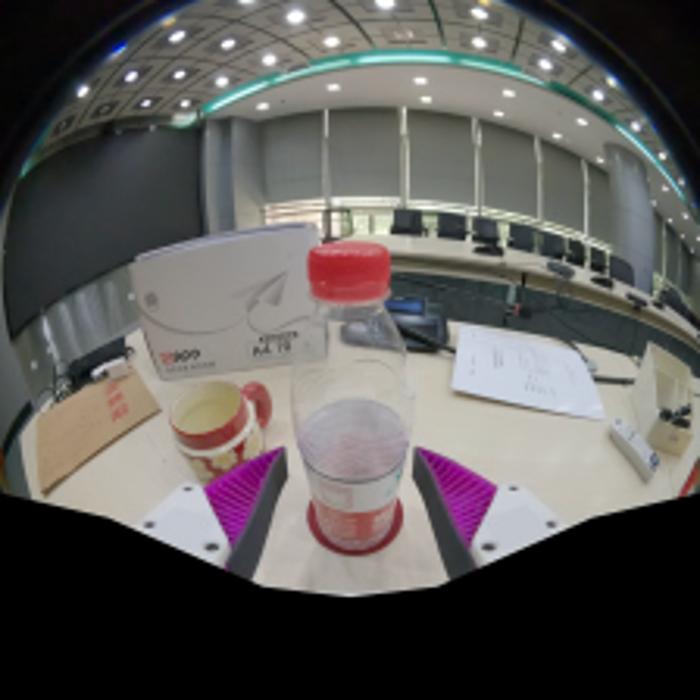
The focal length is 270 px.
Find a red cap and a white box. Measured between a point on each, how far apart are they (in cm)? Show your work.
Red cap: pixel (345, 270), depth ≈ 9.2 cm
White box: pixel (239, 301), depth ≈ 37.5 cm
Gap in the image plane ≈ 16.9 cm
Depth gap = 37.5 - 9.2 = 28.3 cm
Distance = √(gap in the image plane² + depth gap²) = √(16.9² + 28.3²) = 33.0 cm
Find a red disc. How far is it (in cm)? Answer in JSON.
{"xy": [310, 520], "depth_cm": 21.6}
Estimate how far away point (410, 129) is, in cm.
356.6
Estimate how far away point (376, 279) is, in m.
0.096
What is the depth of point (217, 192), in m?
3.492
